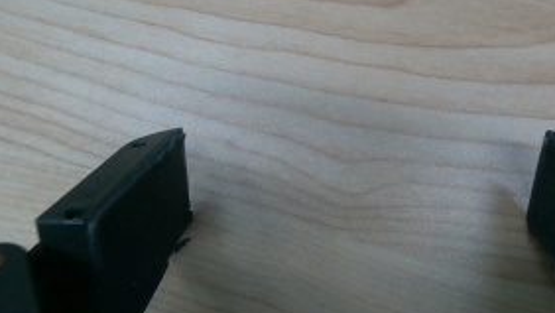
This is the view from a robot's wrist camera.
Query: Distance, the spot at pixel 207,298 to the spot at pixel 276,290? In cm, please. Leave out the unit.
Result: 1.6
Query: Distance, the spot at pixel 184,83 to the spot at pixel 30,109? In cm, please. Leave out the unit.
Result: 4.3
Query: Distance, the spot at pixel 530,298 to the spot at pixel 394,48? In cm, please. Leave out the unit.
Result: 7.4
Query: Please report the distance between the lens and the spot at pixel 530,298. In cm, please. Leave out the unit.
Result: 9.3
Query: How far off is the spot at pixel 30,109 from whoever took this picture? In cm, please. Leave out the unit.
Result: 12.4
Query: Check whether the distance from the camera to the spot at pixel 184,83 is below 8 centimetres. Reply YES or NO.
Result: NO
